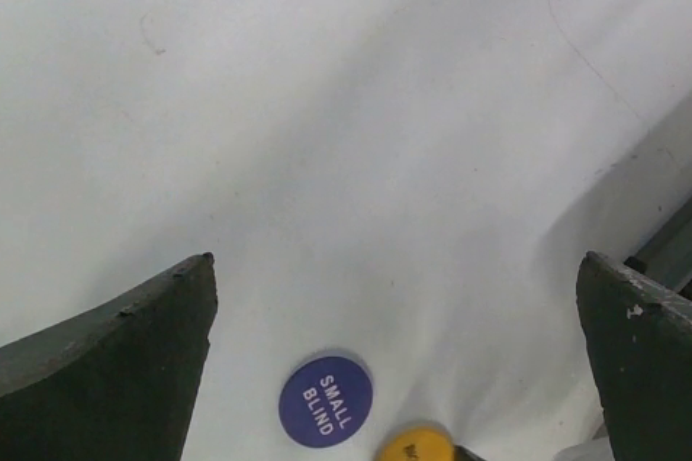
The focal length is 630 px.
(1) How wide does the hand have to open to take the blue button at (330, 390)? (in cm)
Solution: approximately 4.7 cm
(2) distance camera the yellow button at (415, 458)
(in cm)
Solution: approximately 33.5 cm
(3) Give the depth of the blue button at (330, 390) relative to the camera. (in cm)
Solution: approximately 30.9 cm
